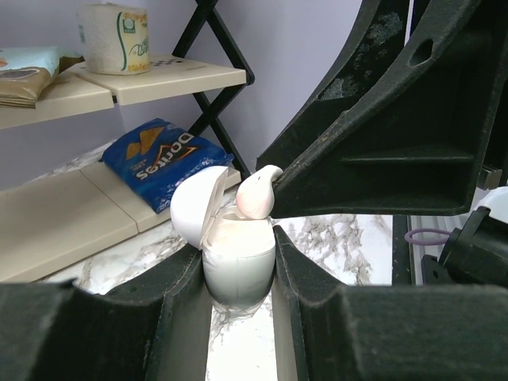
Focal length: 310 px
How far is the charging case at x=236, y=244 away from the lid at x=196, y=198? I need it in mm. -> 19 mm
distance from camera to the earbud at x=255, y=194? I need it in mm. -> 122 mm
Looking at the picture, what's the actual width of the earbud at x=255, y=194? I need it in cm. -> 1.4 cm
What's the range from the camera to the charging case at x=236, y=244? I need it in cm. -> 9.9 cm
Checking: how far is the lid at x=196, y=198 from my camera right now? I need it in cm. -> 9.7 cm
